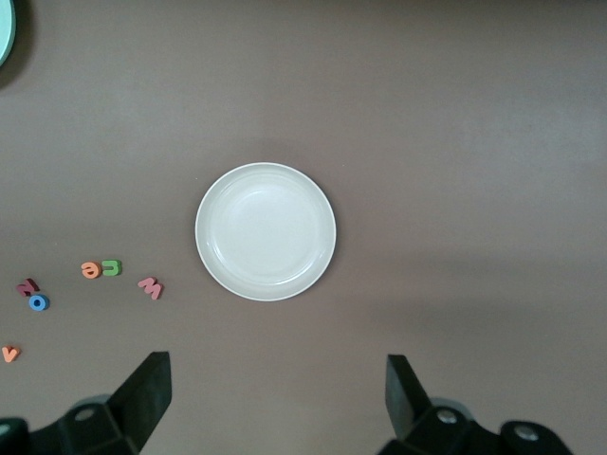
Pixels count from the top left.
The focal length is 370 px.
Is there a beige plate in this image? yes
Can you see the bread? no
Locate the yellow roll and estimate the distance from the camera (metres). no yellow roll in this image
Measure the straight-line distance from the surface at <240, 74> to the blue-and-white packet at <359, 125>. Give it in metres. not in the image
